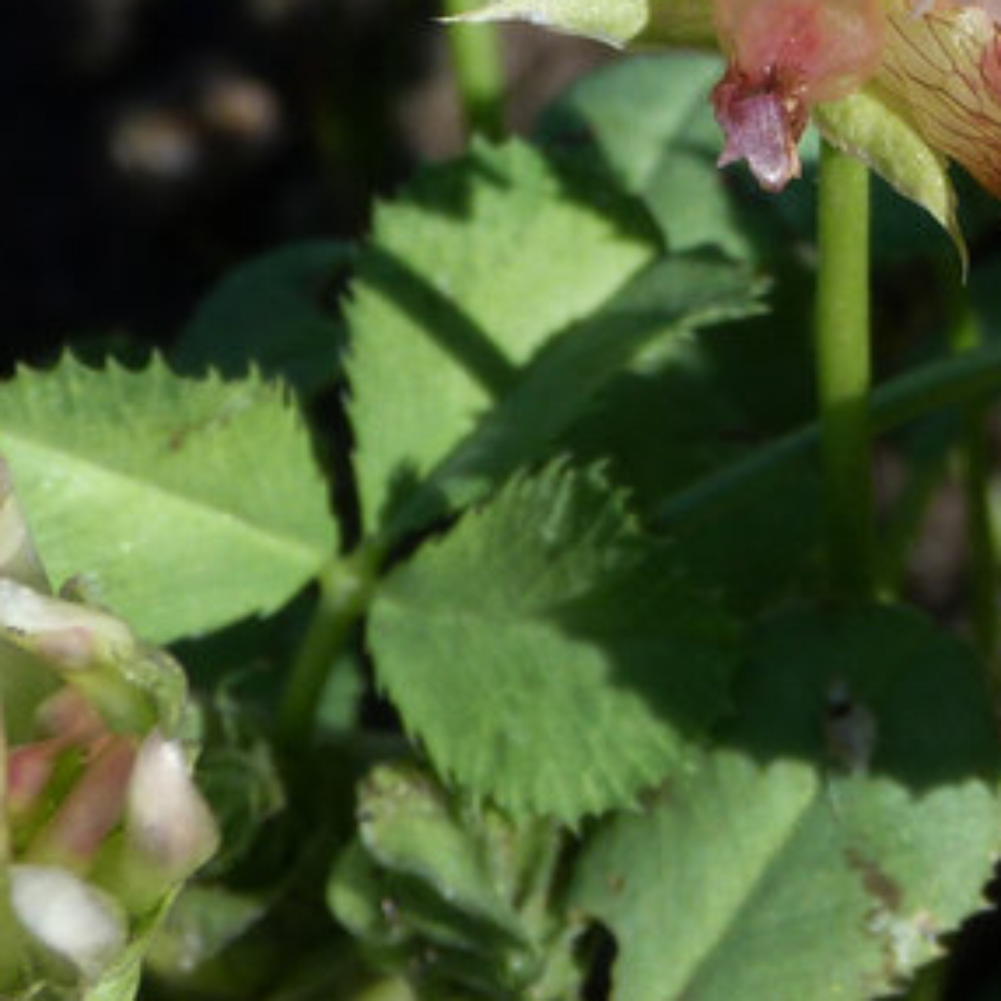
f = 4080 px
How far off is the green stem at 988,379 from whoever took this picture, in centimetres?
Maybe 15.1 centimetres.
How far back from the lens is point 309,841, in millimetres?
Depth: 163 millimetres.
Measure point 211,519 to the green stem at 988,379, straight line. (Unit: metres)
Around 0.031 metres.
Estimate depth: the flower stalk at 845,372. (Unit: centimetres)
Depth: 15.0 centimetres.
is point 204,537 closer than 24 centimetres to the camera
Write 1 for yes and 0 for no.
1
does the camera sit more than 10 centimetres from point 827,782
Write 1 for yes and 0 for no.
1
